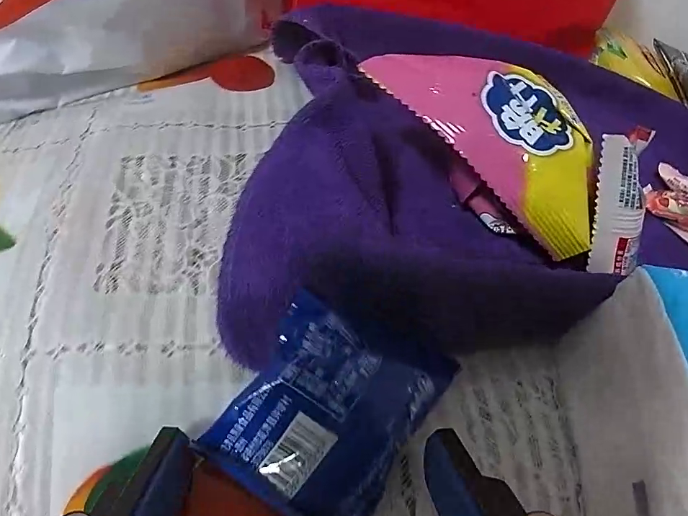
Measured in 3D, the distance from the purple cloth at <349, 210> to the dark blue packet at <313, 438> is 2.6 inches.
The dark blue packet at <313, 438> measures 1.7 inches across.
The distance between the lens and the purple cloth at <349, 210> is 5.0 inches.
